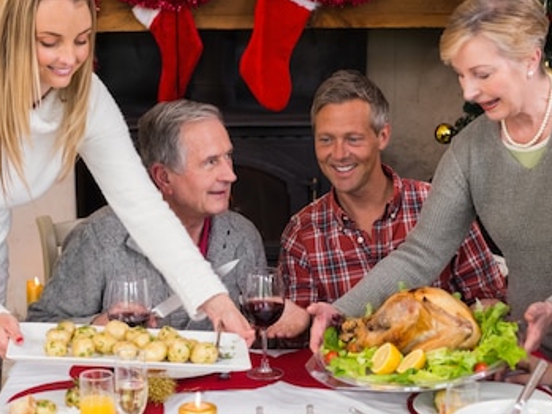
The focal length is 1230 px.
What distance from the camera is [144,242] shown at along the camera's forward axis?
2482 mm

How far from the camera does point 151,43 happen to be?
15.6 feet

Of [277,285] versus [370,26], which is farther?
[370,26]

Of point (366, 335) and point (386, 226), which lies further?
point (386, 226)

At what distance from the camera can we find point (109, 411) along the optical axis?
182 cm

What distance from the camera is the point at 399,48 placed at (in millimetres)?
4838

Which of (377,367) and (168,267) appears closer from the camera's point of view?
(377,367)

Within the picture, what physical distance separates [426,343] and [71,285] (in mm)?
862

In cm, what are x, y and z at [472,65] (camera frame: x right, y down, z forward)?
(36, -26, 225)

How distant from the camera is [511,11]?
222cm

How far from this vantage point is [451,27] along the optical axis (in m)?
2.26

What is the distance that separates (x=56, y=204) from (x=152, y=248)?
2291 millimetres

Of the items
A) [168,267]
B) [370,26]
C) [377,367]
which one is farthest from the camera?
[370,26]

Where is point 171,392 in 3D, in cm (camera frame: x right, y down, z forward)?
(-17, 31, 205)

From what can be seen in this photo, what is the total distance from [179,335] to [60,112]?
0.56 metres

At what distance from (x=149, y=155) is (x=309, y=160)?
1.98 meters

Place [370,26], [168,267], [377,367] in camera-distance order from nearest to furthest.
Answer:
[377,367] < [168,267] < [370,26]

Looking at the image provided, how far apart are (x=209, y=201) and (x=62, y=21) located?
1.84ft

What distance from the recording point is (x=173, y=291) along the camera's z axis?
8.43ft

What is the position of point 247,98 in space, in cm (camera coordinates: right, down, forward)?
(-11, -42, 478)

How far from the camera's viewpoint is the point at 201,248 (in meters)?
2.70

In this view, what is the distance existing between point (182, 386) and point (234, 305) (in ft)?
1.15

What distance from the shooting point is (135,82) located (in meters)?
4.78
